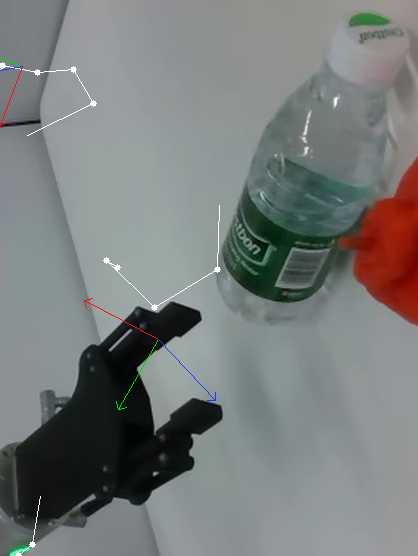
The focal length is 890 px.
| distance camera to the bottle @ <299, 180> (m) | 0.423 |
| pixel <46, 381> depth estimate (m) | 0.923 |
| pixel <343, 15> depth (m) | 0.458 |
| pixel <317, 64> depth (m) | 0.486 |
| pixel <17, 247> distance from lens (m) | 0.975 |
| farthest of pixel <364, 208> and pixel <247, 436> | pixel <247, 436> |
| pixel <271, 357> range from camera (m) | 0.593 |
